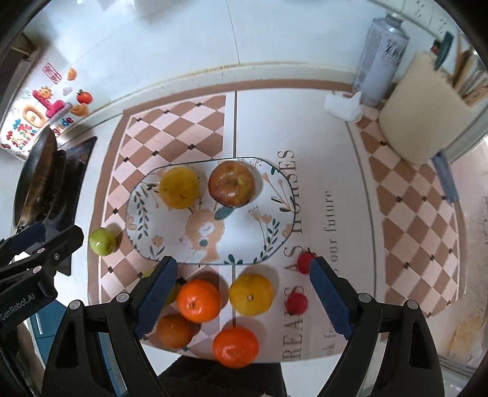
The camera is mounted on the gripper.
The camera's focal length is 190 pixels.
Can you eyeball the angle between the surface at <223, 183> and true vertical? ~79°
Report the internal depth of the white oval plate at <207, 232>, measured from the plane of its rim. ~2.0 centimeters
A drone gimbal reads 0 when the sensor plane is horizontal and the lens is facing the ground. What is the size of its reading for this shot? ~20°
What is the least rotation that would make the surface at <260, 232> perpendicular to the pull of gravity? ~9°
